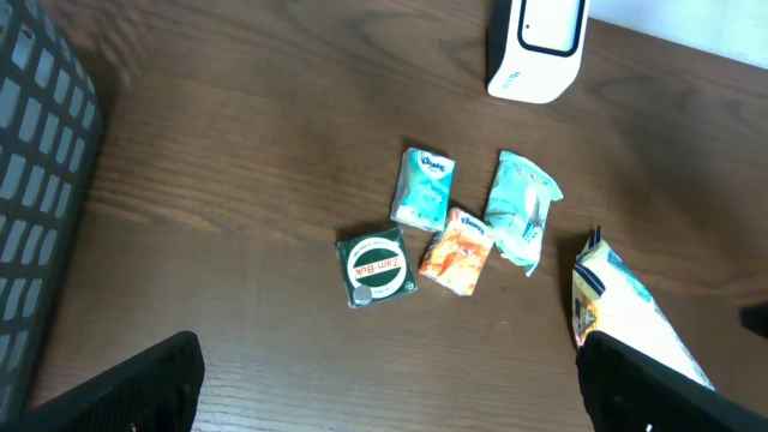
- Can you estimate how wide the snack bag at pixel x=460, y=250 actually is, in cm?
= 5
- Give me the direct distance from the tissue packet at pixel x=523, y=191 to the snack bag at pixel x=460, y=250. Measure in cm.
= 9
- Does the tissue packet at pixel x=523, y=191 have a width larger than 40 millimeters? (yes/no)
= yes
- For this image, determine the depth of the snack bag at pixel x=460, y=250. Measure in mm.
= 376
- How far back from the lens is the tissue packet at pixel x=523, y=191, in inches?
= 16
